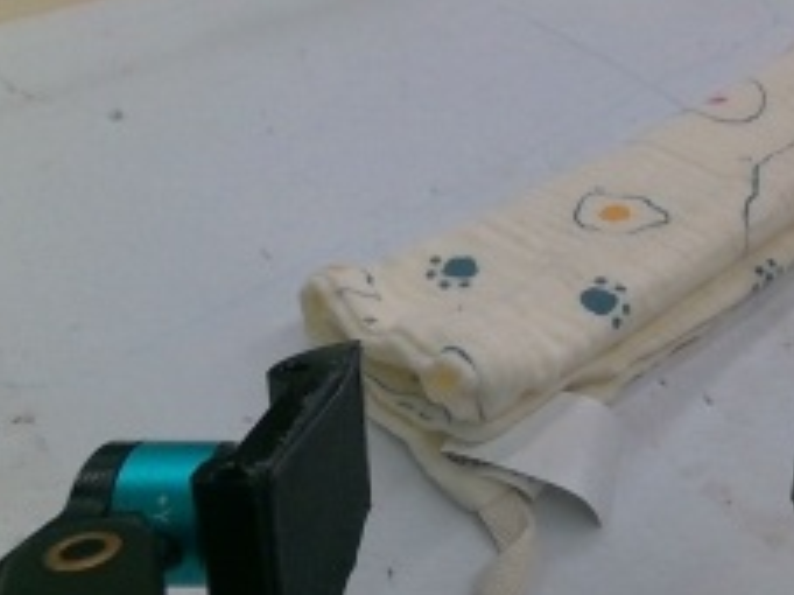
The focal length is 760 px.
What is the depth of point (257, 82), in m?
0.32
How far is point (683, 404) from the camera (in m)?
0.22
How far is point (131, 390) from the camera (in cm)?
20.7
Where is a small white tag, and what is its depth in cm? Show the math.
Pixel: (557, 446)
Edges: (523, 487), (562, 393)
Size in the image = sqrt((562 - 523)^2 + (487 - 393)^2) = 102 px
True size ≈ 2.8 cm
Distance = focal length * true size / size in the image = 760 * 2.8 / 102 = 20.9 cm
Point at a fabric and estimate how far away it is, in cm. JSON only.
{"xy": [540, 302], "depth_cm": 20.0}
